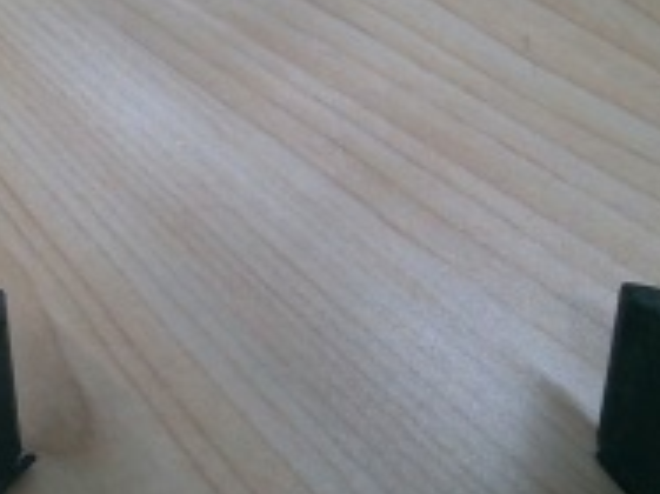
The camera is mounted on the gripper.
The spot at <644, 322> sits 0.08 m from the camera.
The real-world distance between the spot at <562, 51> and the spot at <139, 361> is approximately 0.10 m.
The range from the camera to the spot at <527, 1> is 0.15 m.
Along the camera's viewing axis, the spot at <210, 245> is 0.12 m out.
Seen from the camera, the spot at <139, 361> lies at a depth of 0.11 m.
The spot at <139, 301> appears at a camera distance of 0.11 m.
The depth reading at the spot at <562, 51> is 0.15 m.
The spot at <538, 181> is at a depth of 0.13 m.
